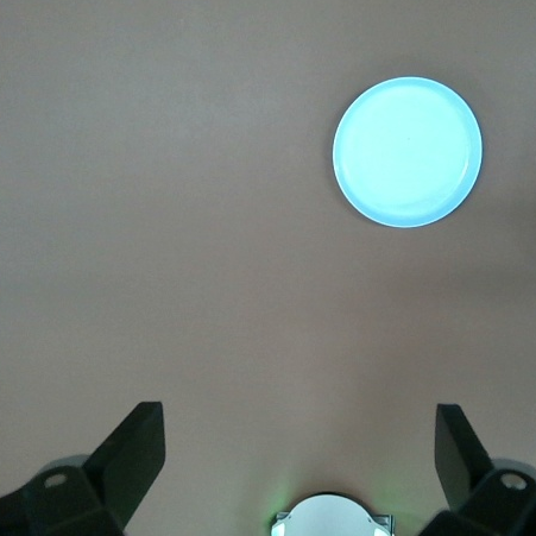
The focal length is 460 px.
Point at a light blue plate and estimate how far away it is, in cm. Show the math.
Pixel: (408, 150)
Edges: (354, 205), (461, 99)
Span in pixels = √((461 − 354)² + (205 − 99)²) = 151 px
Physical span ≈ 18.3 cm
Distance = focal length × physical span ÷ span in pixels = 460 × 18.3 ÷ 151 = 55.7 cm
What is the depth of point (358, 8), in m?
0.556
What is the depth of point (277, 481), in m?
0.723
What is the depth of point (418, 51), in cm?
56.3
